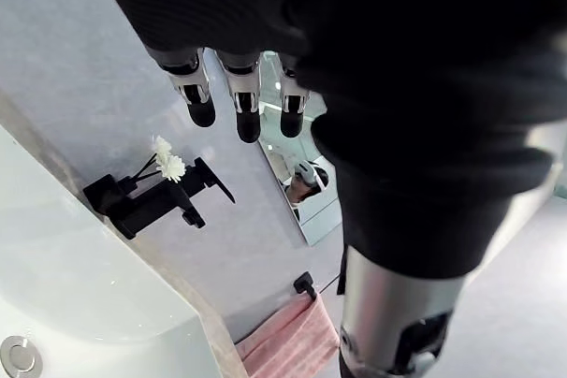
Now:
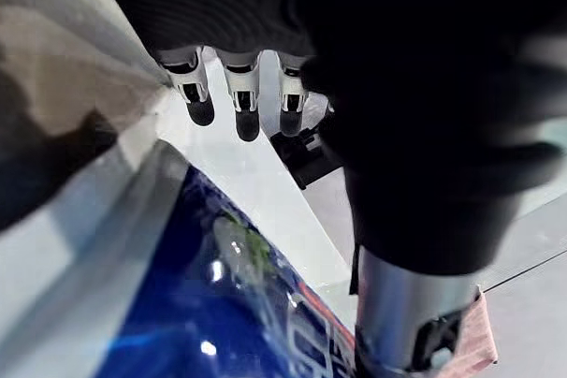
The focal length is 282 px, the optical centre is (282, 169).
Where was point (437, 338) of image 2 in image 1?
on the gripper
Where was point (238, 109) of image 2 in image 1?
on the gripper
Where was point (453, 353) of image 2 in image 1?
on the gripper
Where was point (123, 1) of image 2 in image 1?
on the gripper
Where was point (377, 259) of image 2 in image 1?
on the gripper
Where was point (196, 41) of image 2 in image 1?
on the gripper
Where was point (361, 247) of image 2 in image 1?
on the gripper
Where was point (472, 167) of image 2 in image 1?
on the gripper
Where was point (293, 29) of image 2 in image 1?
on the gripper
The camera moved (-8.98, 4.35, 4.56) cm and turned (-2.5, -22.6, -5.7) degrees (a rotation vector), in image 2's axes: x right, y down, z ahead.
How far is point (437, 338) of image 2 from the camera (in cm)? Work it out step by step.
In image 1: it moves with the camera, so can't triangulate
Depth: about 6.4 cm
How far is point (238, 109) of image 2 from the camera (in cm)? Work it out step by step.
In image 1: it moves with the camera, so can't triangulate
Depth: about 17.2 cm
